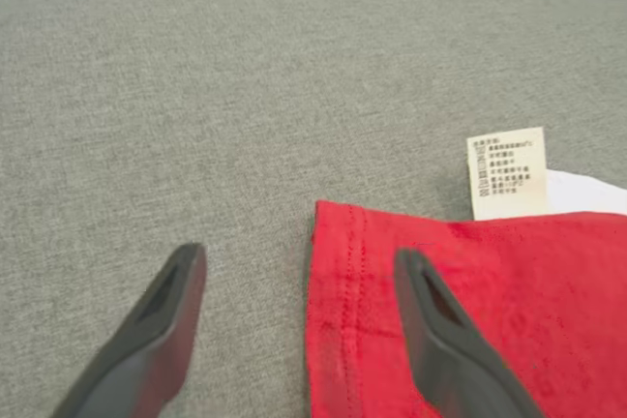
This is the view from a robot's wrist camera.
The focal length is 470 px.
> How much is the width of the white care label in centimeters?
2.5
> Looking at this photo, what's the depth of the white care label in centimeters?
16.0
